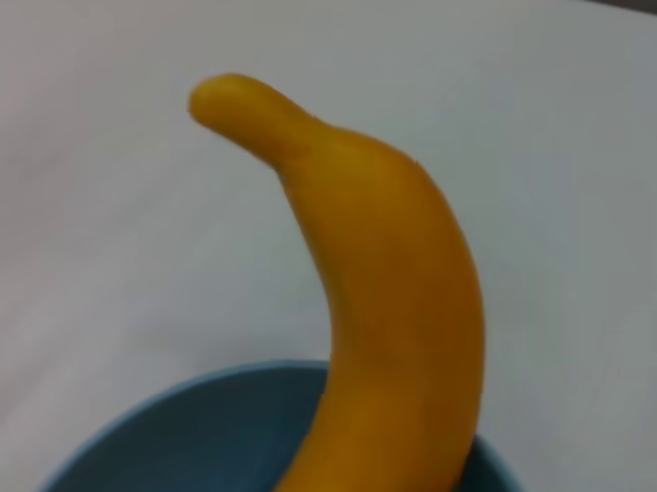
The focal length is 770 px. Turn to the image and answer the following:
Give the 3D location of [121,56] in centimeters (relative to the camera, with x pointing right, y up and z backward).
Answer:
(-13.4, 12.3, -50.8)

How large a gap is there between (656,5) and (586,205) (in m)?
0.194

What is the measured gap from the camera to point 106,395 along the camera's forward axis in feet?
1.050

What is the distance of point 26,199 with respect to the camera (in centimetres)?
41.8

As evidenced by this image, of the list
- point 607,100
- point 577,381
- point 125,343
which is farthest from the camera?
point 607,100

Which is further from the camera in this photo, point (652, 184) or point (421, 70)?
point (421, 70)

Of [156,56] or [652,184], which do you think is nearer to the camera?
[652,184]

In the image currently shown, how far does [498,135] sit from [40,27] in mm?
340

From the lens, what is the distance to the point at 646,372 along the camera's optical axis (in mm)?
294

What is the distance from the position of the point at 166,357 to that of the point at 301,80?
20.4 centimetres

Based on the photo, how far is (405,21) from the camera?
0.491 m

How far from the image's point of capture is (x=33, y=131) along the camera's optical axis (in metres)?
0.461

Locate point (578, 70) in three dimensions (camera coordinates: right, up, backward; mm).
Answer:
(139, 97, -430)

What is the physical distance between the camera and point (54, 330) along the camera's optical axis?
1.145 ft

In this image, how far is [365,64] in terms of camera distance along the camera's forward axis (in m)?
0.464

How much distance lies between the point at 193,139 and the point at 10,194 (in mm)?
101

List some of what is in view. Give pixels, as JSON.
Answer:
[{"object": "banana", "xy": [387, 328]}, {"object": "bowl", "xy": [183, 456]}]

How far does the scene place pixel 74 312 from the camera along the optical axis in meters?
0.355
